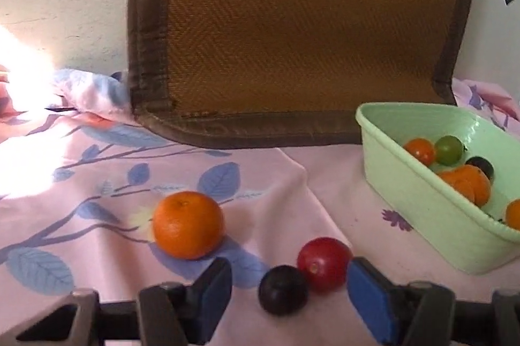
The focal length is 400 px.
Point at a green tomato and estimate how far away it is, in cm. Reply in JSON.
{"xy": [447, 147], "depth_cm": 35.6}
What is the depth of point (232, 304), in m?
0.18
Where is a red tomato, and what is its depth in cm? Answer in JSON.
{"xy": [323, 259], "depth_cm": 19.8}
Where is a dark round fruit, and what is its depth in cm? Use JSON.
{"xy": [284, 290], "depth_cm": 17.9}
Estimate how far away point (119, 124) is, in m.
0.30
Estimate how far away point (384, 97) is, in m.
0.44
